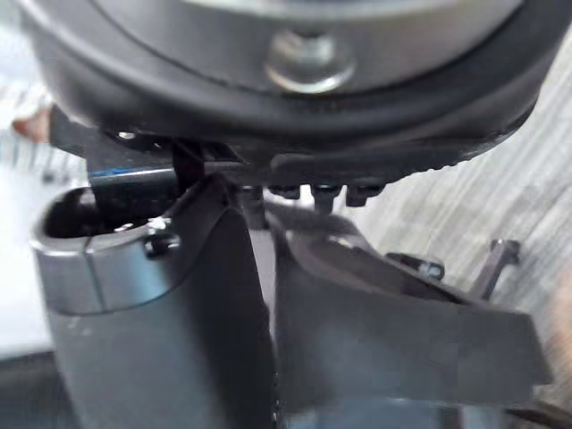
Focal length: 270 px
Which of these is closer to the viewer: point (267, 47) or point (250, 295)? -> point (267, 47)
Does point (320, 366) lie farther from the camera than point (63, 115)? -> no
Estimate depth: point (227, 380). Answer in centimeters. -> 6.3 cm
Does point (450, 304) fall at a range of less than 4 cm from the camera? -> no
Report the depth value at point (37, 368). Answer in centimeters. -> 14.5 cm
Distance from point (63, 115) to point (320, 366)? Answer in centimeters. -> 18.1 cm
